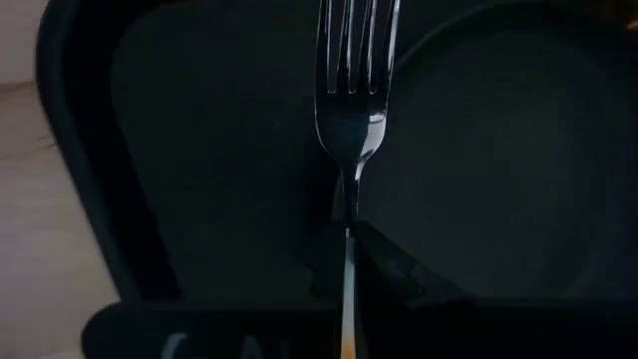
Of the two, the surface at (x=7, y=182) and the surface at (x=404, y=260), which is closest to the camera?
surface at (x=404, y=260)
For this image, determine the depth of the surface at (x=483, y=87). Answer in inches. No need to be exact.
8
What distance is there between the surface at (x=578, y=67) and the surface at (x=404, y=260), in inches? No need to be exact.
9
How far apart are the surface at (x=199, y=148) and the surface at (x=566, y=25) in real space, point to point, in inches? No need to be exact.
9
